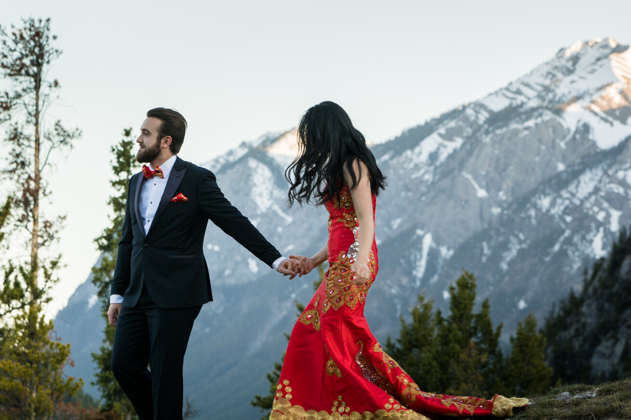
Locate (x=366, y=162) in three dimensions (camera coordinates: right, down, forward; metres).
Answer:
(0.43, -0.41, 7.18)

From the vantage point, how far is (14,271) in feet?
79.9

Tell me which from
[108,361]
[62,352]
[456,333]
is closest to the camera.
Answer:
[62,352]

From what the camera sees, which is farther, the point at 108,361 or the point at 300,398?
the point at 108,361

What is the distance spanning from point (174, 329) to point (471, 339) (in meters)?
34.3

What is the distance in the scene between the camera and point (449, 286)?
36.8m

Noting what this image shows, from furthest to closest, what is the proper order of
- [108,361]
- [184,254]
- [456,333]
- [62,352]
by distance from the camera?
[456,333] > [108,361] > [62,352] > [184,254]

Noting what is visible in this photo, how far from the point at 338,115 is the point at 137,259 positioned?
6.80 feet

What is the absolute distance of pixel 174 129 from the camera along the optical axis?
7037mm

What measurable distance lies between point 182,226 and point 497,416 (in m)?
3.41

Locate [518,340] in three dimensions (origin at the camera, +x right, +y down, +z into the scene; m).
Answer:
(10.38, 6.69, 43.83)

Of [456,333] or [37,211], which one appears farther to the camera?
[456,333]

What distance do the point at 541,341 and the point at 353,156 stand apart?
130 feet

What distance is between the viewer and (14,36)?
26.6 meters

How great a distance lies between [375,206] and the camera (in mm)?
7270

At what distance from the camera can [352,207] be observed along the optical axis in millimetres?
7399

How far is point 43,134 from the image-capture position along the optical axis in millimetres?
26596

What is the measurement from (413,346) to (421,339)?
0.63 meters

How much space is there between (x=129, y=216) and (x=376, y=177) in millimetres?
2138

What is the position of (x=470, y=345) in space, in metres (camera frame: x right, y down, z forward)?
(6.83, 5.98, 37.59)

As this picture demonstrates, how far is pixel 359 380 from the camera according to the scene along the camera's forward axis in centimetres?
731

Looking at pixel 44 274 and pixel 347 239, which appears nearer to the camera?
pixel 347 239

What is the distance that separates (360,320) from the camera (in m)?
7.50
